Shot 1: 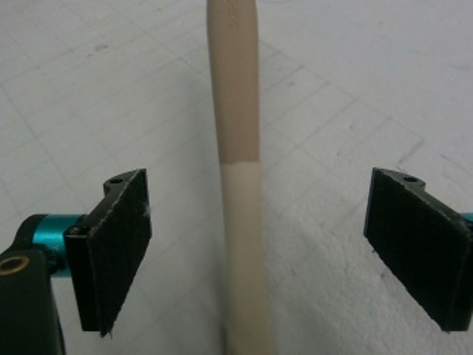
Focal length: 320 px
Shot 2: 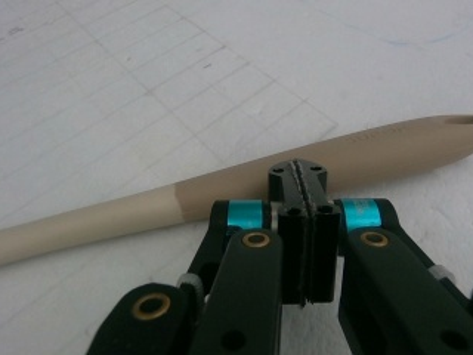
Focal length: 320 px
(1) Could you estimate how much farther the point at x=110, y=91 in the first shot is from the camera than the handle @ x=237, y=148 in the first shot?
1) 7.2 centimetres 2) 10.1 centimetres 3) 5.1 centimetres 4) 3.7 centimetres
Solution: 4
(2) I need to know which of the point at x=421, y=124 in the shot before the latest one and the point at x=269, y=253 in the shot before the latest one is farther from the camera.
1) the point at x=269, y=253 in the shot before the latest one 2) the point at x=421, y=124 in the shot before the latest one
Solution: 2
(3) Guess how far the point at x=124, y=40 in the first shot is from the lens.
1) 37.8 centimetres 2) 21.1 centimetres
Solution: 2
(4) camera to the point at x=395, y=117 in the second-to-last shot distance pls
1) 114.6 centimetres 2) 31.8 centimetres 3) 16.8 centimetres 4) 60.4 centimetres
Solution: 3
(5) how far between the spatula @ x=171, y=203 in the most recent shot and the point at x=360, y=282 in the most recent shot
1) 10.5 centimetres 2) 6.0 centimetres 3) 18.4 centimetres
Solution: 2
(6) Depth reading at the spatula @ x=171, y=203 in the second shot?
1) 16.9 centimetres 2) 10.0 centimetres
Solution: 2
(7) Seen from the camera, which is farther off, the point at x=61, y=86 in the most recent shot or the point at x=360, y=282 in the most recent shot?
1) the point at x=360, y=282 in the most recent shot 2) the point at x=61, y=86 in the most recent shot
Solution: 2
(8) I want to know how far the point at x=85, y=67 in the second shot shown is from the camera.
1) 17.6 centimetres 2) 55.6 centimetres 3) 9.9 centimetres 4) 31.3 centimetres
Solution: 1
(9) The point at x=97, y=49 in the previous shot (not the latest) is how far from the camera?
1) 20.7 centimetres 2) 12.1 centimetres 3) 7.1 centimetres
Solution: 1
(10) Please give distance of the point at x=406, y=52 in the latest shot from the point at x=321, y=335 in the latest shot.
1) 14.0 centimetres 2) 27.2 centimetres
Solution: 1
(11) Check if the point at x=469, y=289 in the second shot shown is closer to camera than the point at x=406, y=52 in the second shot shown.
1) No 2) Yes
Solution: 2
